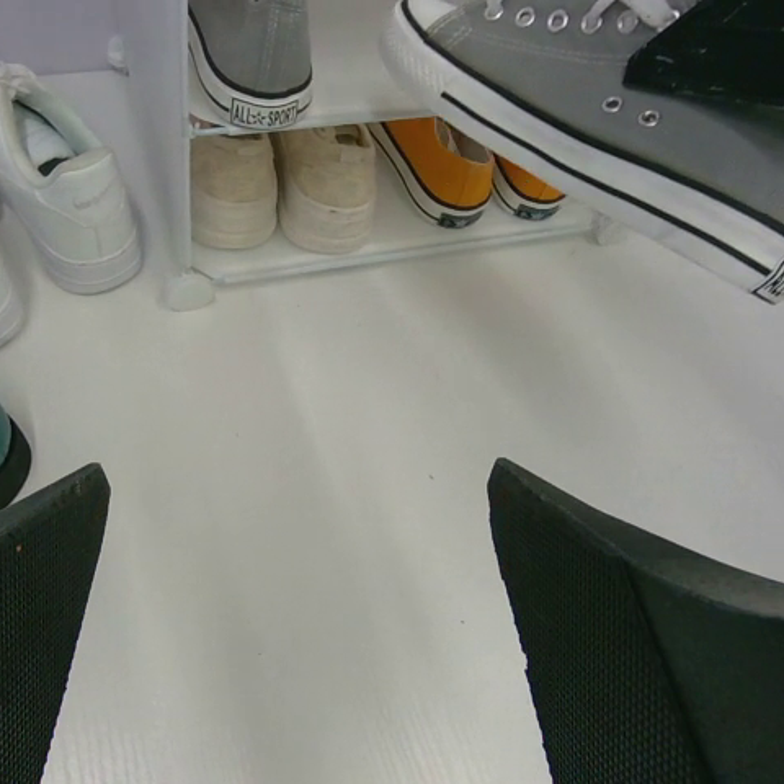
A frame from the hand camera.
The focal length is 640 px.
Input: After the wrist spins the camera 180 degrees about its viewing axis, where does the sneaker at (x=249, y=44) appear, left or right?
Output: right
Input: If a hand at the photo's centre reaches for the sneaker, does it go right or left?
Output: left
